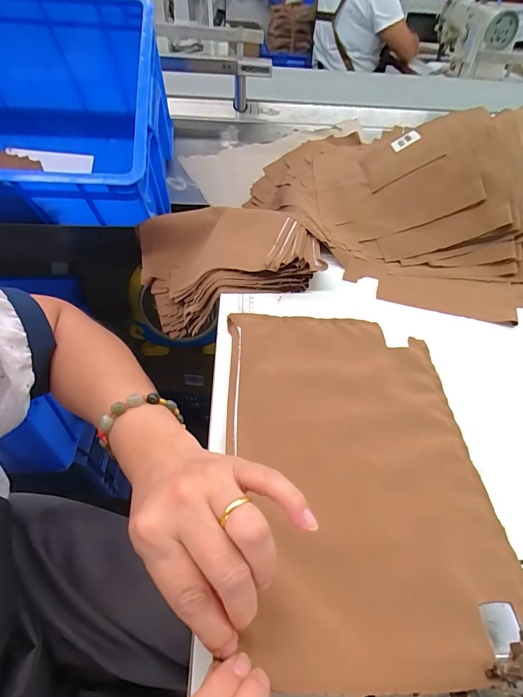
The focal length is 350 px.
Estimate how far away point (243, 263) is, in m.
0.49
